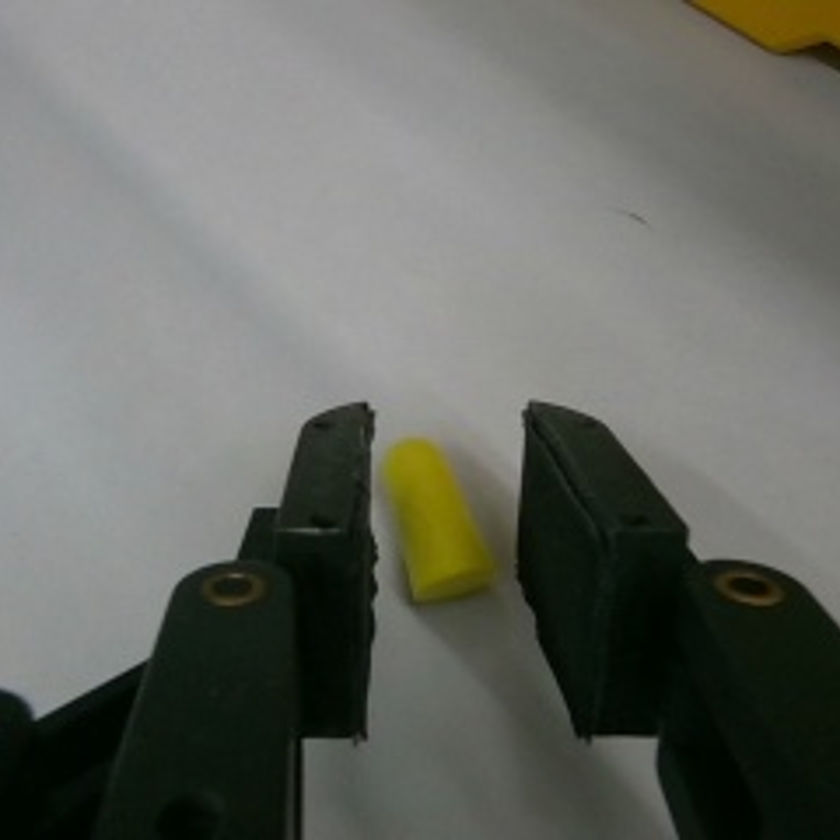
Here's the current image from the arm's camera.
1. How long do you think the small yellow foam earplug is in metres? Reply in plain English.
The overall length of the small yellow foam earplug works out to 0.024 m.
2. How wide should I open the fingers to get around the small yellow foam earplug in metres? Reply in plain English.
For the small yellow foam earplug, the width is 0.011 m.
